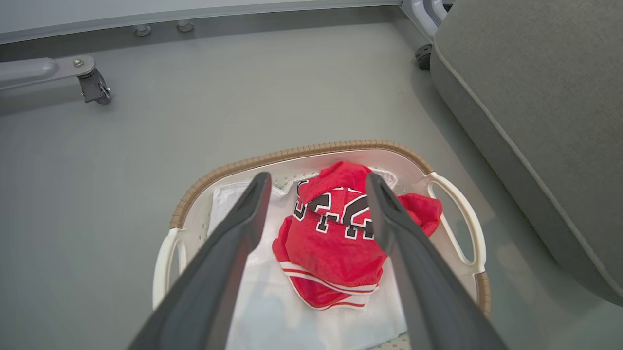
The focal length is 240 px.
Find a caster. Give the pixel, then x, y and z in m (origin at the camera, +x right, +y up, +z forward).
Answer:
[92,84], at (-0.376, 0.141, 0.388)

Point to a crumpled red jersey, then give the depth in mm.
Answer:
[341, 233], 259 mm

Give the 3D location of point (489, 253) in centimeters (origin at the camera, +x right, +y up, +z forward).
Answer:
(30.7, -15.0, 40.4)

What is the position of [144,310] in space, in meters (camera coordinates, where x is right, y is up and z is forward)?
(-0.224, -0.191, 0.304)

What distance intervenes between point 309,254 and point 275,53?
471 millimetres

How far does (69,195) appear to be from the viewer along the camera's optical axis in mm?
353

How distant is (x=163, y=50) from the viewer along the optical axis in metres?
0.510

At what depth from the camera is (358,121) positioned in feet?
1.624

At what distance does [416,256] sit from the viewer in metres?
0.068

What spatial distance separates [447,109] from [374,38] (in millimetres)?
270

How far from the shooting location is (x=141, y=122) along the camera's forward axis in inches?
16.73

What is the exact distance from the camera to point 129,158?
15.46 inches

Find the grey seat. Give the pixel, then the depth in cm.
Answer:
[535,97], 32.1 cm

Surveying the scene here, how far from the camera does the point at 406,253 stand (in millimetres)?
70

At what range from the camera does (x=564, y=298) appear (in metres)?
0.382

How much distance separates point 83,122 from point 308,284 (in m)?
0.479

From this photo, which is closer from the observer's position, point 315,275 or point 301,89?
point 315,275

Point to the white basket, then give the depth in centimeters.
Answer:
[477,229], 23.3 centimeters

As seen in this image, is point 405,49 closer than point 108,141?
No

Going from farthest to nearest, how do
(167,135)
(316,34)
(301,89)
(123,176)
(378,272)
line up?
(316,34) → (301,89) → (167,135) → (123,176) → (378,272)

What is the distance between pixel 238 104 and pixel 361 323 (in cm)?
42.0
